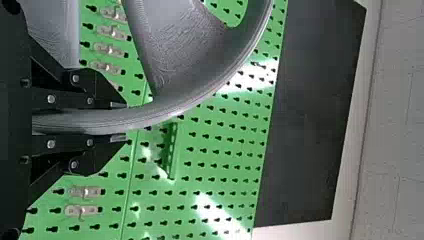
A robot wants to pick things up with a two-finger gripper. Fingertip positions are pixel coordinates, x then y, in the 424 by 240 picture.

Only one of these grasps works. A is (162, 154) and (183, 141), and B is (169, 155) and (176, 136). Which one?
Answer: A

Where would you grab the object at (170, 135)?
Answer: [[163, 149], [181, 151]]

